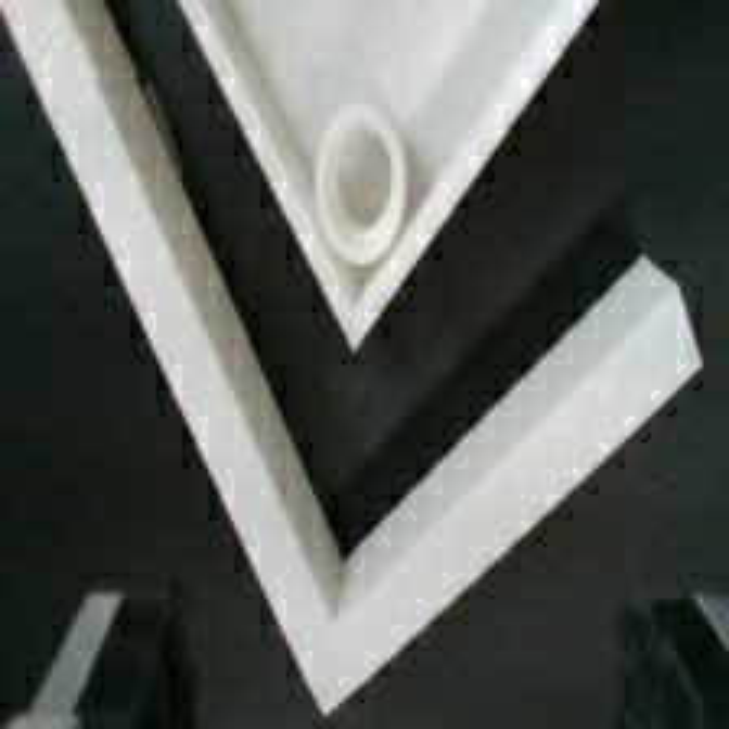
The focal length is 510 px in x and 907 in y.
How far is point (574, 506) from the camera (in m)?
0.230
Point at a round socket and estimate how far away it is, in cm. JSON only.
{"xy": [359, 170], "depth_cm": 21.0}
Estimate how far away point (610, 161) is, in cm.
20.4
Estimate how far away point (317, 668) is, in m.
0.221
